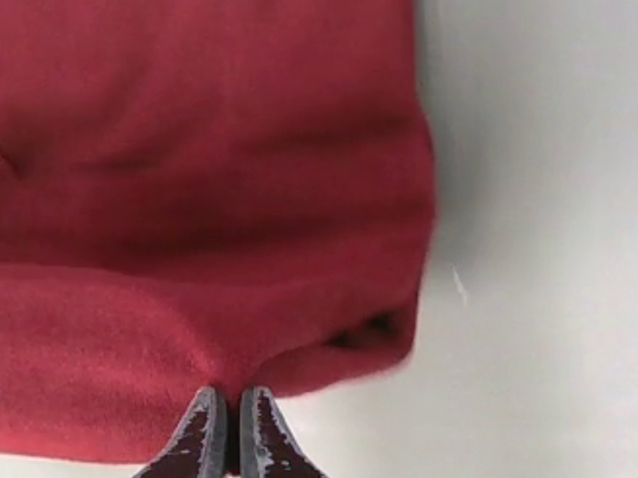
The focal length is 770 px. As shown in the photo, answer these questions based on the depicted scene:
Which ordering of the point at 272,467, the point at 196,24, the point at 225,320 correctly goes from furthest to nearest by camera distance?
the point at 196,24 → the point at 225,320 → the point at 272,467

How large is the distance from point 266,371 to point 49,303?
53 millimetres

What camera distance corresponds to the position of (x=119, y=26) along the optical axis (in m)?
0.30

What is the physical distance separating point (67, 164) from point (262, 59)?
116 millimetres

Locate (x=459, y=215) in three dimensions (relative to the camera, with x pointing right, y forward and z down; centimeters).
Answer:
(4.9, 27.7, -0.8)

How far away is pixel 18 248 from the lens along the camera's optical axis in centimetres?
35.0

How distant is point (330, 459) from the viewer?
1.068ft

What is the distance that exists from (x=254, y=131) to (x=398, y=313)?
0.10 metres

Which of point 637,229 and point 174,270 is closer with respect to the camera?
point 637,229

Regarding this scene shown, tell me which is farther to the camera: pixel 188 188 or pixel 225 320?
pixel 188 188

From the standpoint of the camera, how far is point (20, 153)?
13.65 inches

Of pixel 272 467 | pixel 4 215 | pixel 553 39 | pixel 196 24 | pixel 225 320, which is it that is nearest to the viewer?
pixel 272 467

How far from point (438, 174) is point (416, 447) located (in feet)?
0.36

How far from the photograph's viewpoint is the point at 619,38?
0.797 feet

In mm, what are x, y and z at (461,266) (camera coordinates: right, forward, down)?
(51, 281, 10)

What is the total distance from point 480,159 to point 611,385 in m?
0.09

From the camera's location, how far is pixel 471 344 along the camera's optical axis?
286 millimetres

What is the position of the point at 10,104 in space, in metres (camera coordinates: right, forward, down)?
(-0.137, 0.332, -0.060)

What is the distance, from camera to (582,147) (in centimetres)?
25.5

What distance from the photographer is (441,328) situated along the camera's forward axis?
29.0 centimetres

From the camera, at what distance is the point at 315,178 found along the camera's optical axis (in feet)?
0.93

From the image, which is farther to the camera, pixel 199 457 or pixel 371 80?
pixel 371 80
